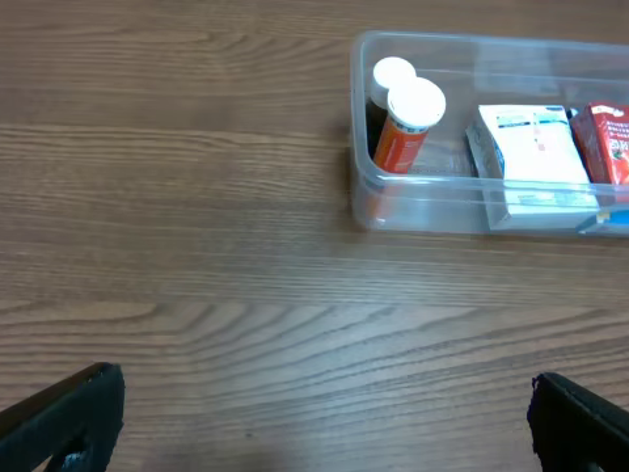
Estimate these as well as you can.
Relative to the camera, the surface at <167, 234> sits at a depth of 35.2 cm.
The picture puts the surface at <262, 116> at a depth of 40.3 cm.
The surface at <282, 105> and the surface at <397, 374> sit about 26.3 cm from each other.
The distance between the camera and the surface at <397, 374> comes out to 31.9 cm.
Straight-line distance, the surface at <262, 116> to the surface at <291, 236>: 12.6 cm.
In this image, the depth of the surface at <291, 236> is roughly 35.7 cm.
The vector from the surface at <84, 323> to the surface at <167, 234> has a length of 9.0 cm.
